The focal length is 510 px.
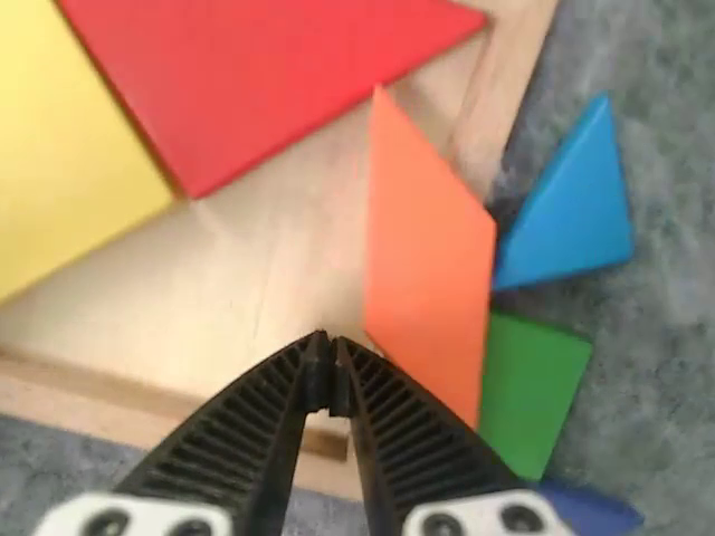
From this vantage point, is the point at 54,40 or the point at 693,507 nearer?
the point at 54,40

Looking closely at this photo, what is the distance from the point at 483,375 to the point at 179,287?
7.6 cm

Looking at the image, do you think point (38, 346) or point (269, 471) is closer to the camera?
point (269, 471)

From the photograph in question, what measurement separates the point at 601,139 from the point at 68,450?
0.490ft

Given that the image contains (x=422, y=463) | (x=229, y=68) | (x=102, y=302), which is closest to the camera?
(x=422, y=463)

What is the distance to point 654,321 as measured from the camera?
123mm

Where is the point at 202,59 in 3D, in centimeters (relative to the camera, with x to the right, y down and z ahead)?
(-3.1, -4.2, 10.6)

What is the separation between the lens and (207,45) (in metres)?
0.105

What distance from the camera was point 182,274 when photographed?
0.124 m

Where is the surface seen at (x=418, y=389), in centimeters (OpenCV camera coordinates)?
(1.3, 2.6, 10.2)

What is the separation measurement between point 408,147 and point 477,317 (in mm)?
38

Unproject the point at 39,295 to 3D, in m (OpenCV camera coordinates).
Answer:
(-0.077, 0.008, 0.126)

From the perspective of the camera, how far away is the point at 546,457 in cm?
12.1

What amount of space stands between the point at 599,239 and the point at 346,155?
0.058 meters

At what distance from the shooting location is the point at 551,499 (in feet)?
0.405

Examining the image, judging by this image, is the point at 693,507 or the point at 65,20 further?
the point at 693,507

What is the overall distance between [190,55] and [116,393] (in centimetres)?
8.2

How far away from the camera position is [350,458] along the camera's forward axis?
12.8 centimetres

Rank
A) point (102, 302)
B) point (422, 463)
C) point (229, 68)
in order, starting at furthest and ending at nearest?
point (102, 302) → point (229, 68) → point (422, 463)

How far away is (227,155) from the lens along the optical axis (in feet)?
0.363

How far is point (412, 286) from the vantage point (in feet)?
0.350

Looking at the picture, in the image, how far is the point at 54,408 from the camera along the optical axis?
4.88 inches

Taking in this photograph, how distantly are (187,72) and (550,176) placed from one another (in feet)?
0.263
